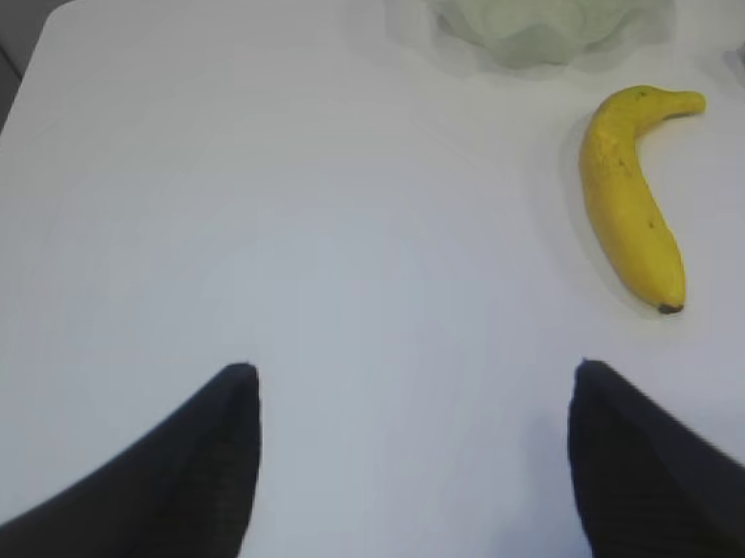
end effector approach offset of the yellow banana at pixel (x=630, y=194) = 27.7 centimeters
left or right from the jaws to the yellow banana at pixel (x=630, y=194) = right
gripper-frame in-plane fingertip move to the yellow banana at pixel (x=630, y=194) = right 13.6 centimeters and down 4.3 centimeters
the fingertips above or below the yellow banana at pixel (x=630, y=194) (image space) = below
